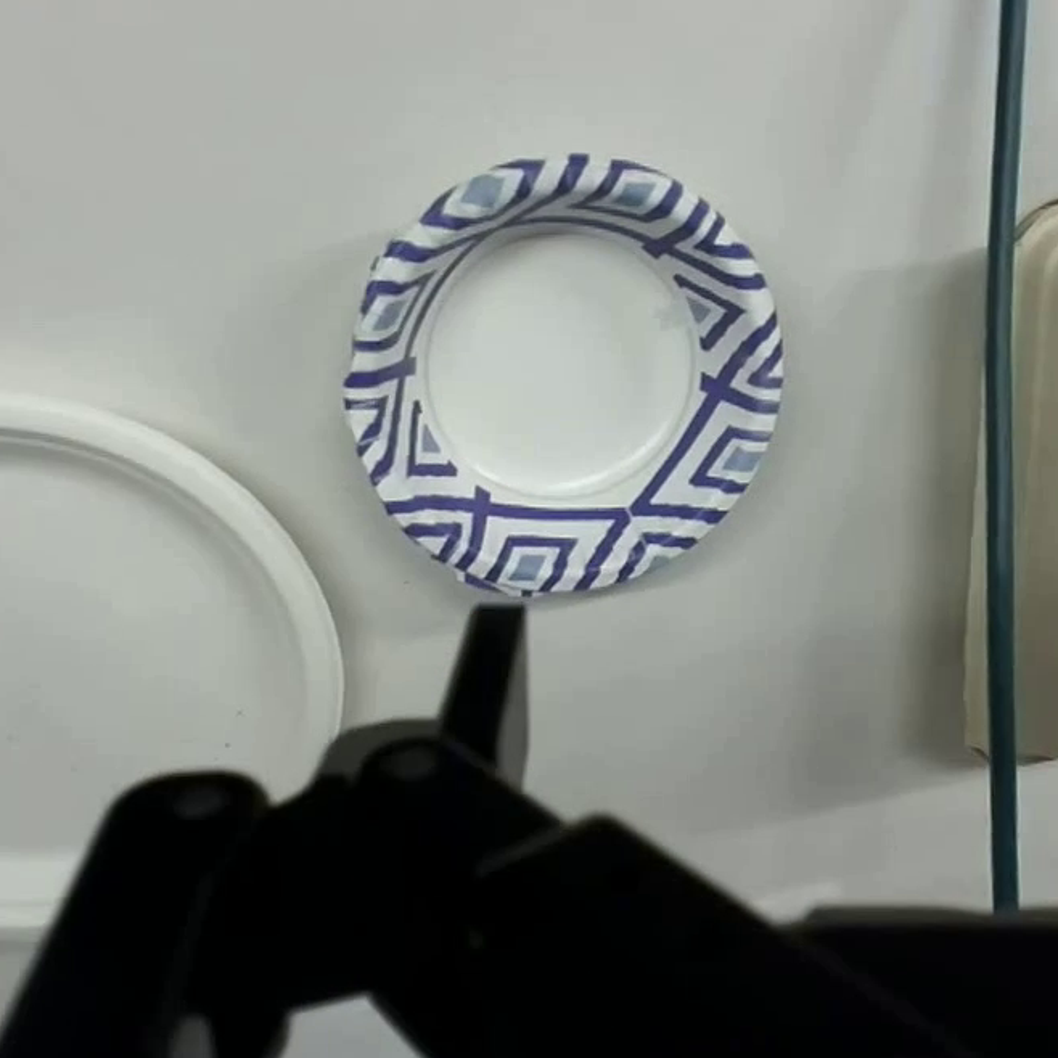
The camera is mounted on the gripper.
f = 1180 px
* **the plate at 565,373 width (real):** 14.9 cm
